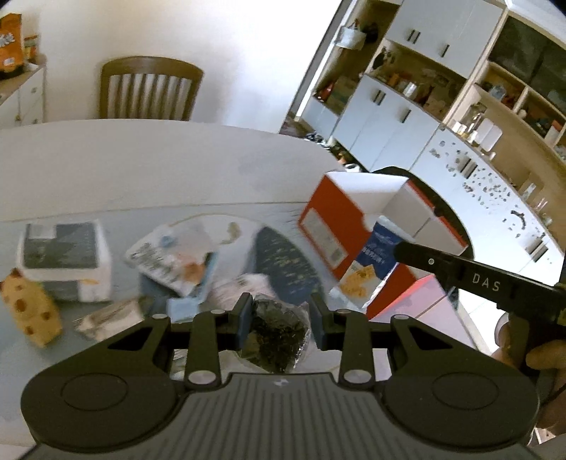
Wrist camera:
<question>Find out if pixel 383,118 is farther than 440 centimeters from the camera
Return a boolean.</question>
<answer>False</answer>
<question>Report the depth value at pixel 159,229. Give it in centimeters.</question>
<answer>Roughly 31.5 centimeters.</answer>
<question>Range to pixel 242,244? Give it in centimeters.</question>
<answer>Roughly 37.2 centimeters.</answer>
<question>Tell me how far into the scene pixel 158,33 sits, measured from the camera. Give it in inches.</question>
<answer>30.1 inches, roughly.</answer>
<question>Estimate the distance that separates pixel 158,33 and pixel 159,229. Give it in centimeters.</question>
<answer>Close to 100.2 centimeters.</answer>
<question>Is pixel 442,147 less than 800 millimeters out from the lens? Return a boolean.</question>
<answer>False</answer>
